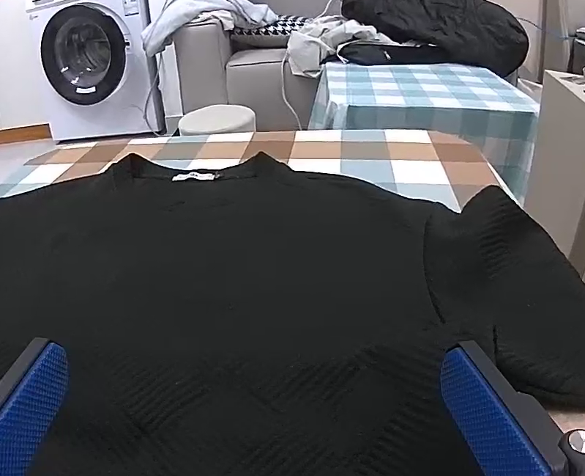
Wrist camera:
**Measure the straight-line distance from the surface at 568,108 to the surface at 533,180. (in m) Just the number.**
0.301

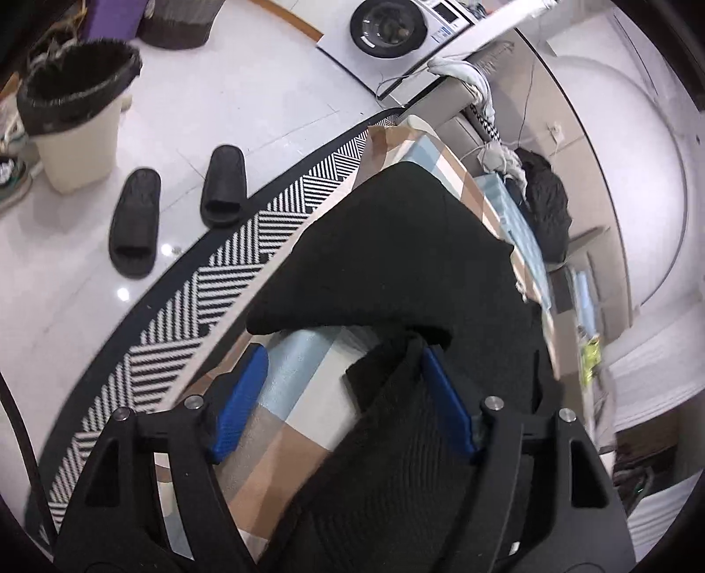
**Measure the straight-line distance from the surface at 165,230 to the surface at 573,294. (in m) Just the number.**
3.242

